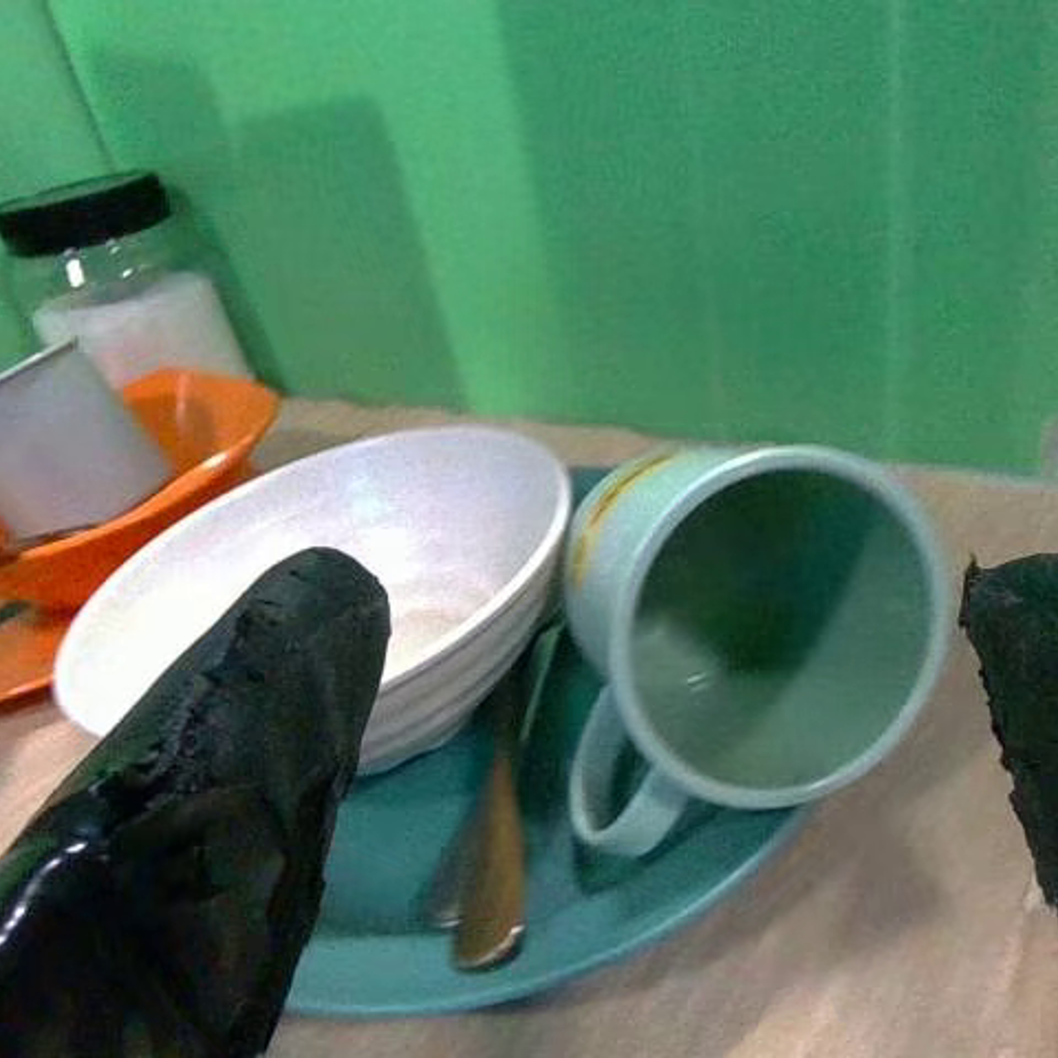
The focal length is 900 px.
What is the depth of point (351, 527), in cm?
31.6
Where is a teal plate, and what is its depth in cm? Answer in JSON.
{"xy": [375, 959], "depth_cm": 20.4}
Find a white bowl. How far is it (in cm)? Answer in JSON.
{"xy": [452, 512], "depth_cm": 30.3}
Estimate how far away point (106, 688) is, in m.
0.25
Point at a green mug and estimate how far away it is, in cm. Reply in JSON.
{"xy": [785, 666], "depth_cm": 23.6}
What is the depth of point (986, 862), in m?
0.21
